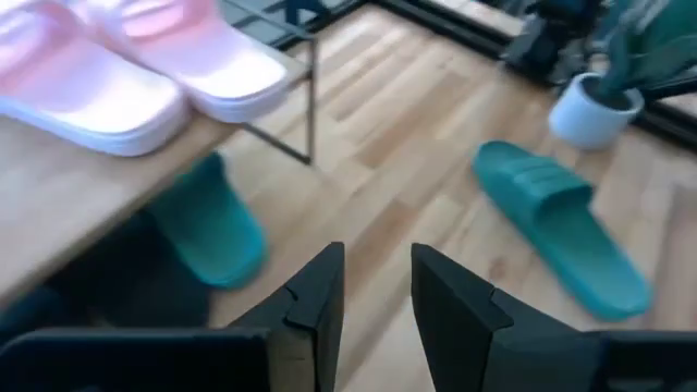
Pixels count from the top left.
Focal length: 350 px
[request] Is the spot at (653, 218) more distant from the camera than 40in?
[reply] No
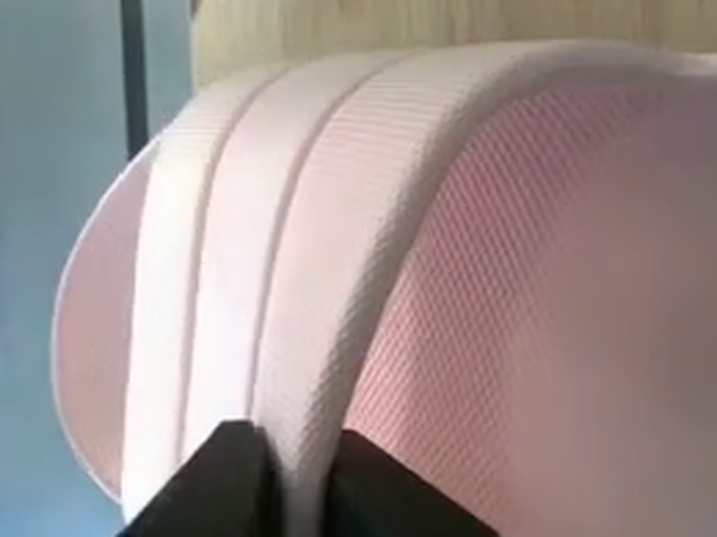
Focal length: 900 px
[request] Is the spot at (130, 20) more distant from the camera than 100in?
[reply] No
